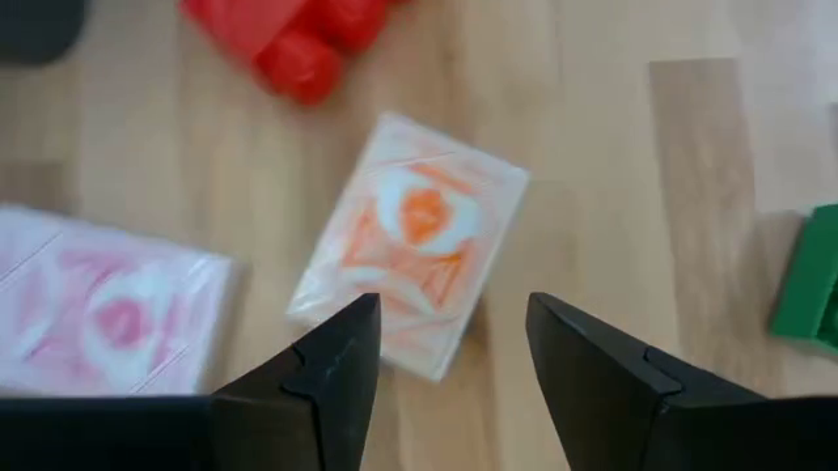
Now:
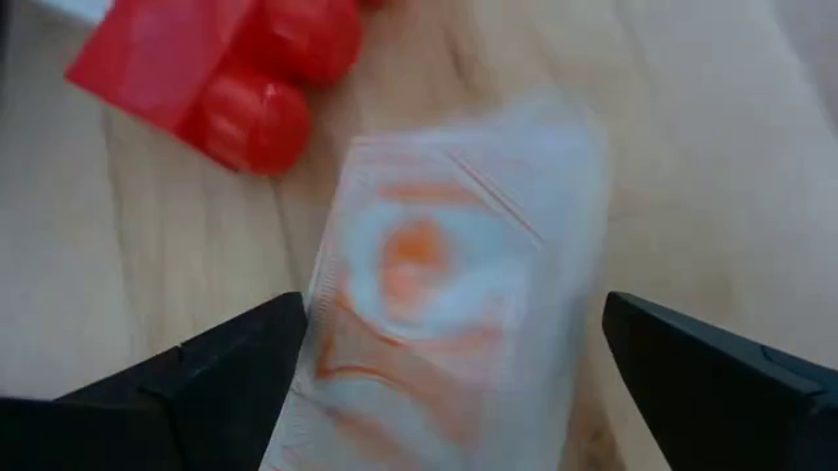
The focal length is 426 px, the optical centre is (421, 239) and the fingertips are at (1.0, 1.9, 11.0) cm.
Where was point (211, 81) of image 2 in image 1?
[281, 33]
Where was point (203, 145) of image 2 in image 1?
[269, 75]
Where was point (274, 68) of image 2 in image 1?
[323, 33]
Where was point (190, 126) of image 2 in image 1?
[263, 60]
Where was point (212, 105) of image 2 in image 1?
[279, 50]
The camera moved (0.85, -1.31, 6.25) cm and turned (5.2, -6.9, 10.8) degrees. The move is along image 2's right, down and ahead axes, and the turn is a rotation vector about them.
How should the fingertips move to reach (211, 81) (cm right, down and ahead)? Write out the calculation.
Same point in image 1: (281, 33)
Lens distortion: small
Without the rotation = (281, 33) rotated by (-5.2, 6.9, -10.8) degrees = (310, 108)
Parallax in x = 310 − 211 = 99 px
Pixels from centre = 310 − 421 = -111 px
Depth = (focal length × move right − pixels from centre × move ahead) ÷ parallax = (426 × 0.85 − (-111) × 6.25) ÷ 99 = (362.1 − (-693.75)) ÷ 99 = 1055.85 ÷ 99 = 10.7 cm
Right of the camera = (x − centre x) × depth ÷ focal length = (211 − 421) × 10.7 ÷ 426 = -5.3 cm
Down from the camera = (y − centre y) × depth ÷ focal length = (81 − 239) × 10.7 ÷ 426 = -4.0 cm
Offset = (right, down, depth) − fingertips = (-5.3, -4.0, 10.7) − (1.0, 1.9, 11.0) = (-6.3, -5.9, -0.3) cm
Between the fingers? no
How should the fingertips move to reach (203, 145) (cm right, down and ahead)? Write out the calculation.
Same point in image 1: (269, 75)
Lens distortion: small
Without the rotation = (269, 75) rotated by (-5.2, 6.9, -10.8) degrees = (305, 147)
Parallax in x = 305 − 203 = 102 px
Pixels from centre = 305 − 421 = -116 px
Depth = (focal length × move right − pixels from centre × move ahead) ÷ parallax = (426 × 0.85 − (-116) × 6.25) ÷ 102 = (362.1 − (-725)) ÷ 102 = 1087.1 ÷ 102 = 10.7 cm
Right of the camera = (x − centre x) × depth ÷ focal length = (203 − 421) × 10.7 ÷ 426 = -5.5 cm
Down from the camera = (y − centre y) × depth ÷ focal length = (145 − 239) × 10.7 ÷ 426 = -2.4 cm
Offset = (right, down, depth) − fingertips = (-5.5, -2.4, 10.7) − (1.0, 1.9, 11.0) = (-6.5, -4.3, -0.3) cm
Between the fingers? no
